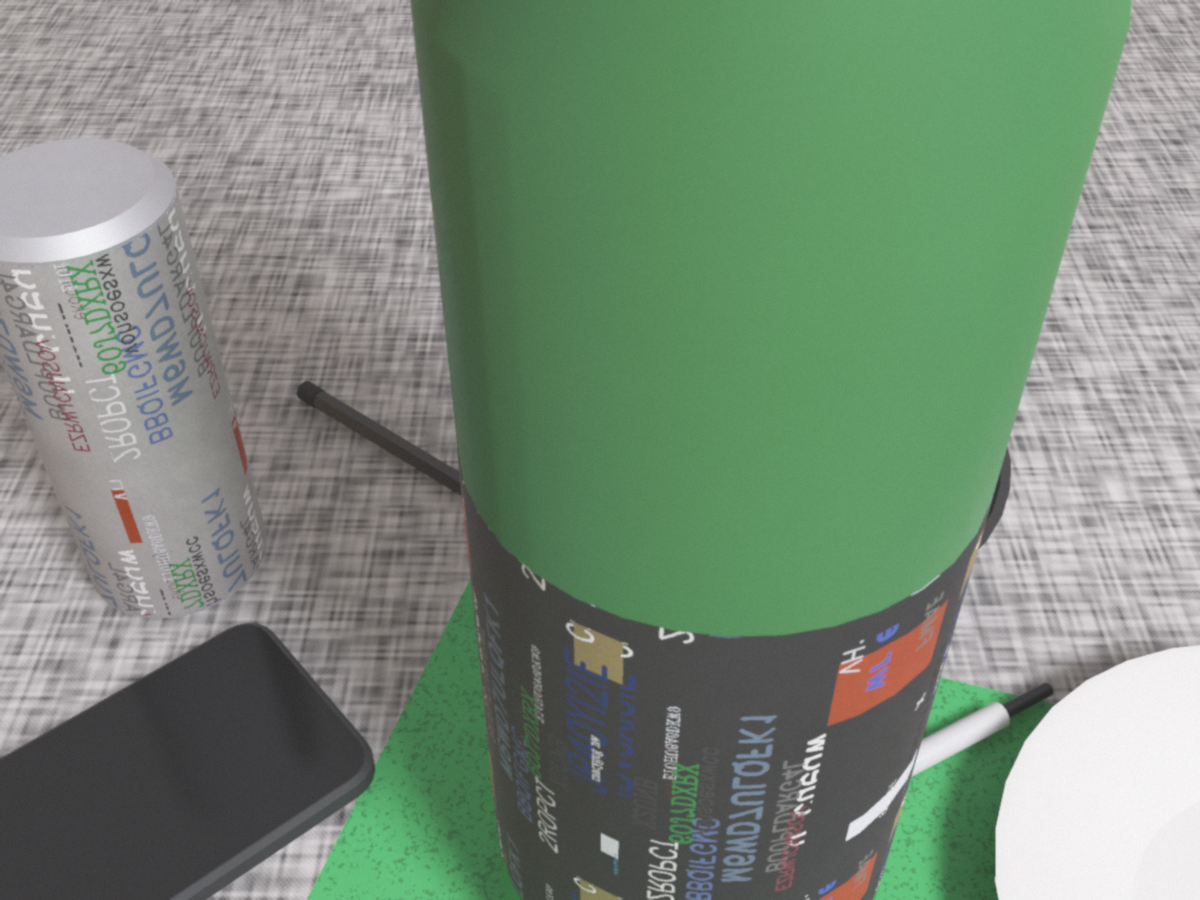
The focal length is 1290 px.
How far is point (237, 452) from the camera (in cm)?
36.8
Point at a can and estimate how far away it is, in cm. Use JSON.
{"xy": [124, 376], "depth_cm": 32.0}
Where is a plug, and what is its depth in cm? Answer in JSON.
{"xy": [975, 727], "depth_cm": 34.7}
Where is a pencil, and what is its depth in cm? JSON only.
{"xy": [380, 435], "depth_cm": 43.4}
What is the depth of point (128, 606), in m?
0.38
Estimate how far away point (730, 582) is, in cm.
17.4
